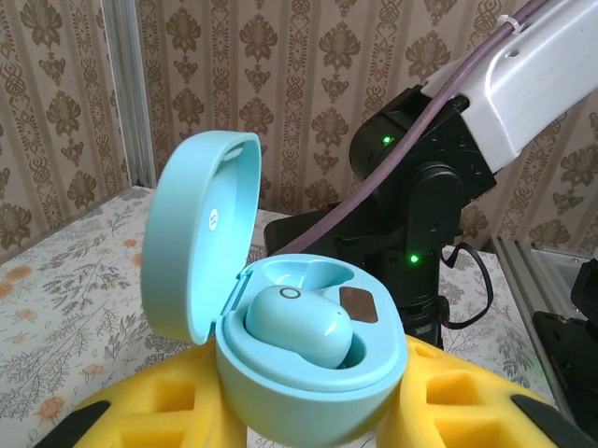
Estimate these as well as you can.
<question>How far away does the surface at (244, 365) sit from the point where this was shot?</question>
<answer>Approx. 63 mm</answer>
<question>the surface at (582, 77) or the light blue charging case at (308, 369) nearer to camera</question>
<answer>The light blue charging case at (308, 369)</answer>
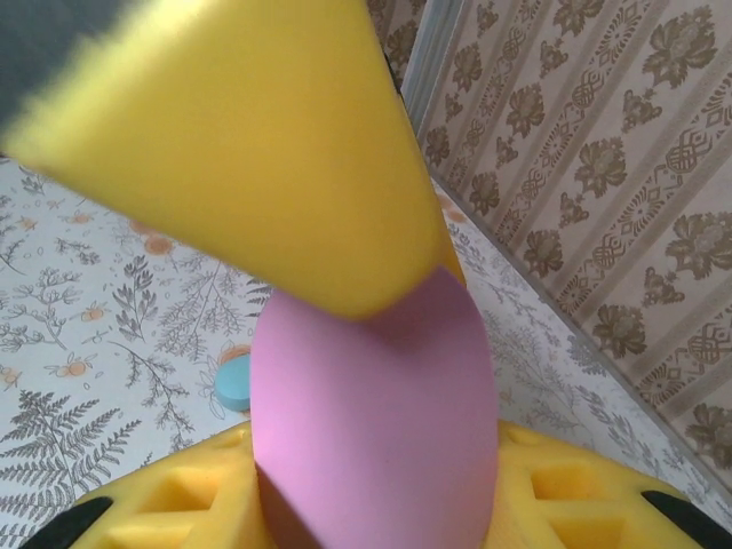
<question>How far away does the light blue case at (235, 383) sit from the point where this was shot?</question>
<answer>Approx. 355 mm</answer>
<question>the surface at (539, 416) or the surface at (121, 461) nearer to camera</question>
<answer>The surface at (121, 461)</answer>
